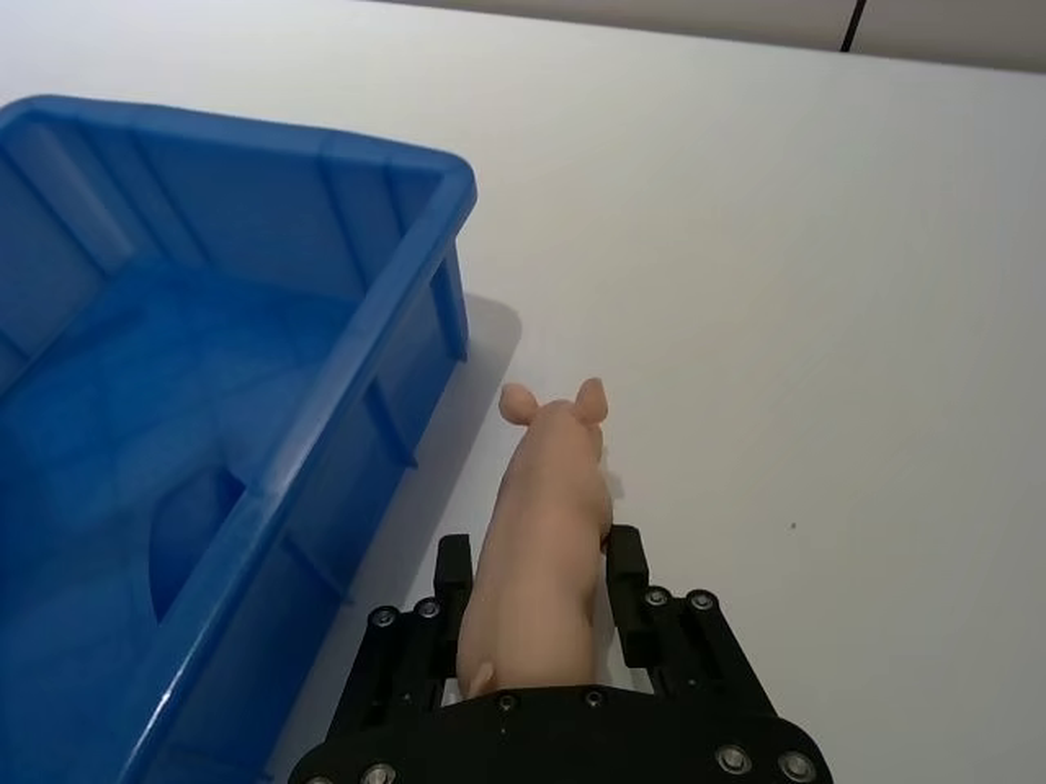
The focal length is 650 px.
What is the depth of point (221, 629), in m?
0.120
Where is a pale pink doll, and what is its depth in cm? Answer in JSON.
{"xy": [548, 523], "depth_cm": 15.6}
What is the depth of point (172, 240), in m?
0.265
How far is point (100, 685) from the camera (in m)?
0.179
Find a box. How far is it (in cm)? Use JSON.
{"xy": [247, 327], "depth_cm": 25.4}
